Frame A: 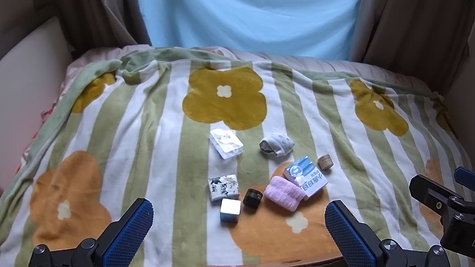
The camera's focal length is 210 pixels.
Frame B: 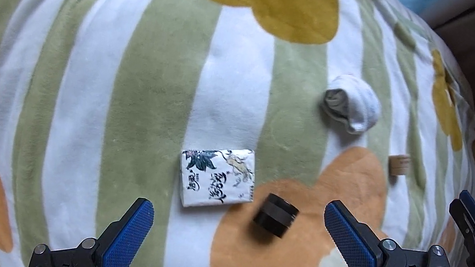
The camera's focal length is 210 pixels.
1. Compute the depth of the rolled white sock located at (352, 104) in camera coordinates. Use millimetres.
190
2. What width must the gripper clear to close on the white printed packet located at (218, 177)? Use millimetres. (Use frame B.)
63
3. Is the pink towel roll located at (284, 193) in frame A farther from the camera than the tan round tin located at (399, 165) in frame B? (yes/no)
Yes.
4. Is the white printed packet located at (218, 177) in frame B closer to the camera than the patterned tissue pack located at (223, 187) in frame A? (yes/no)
Yes.
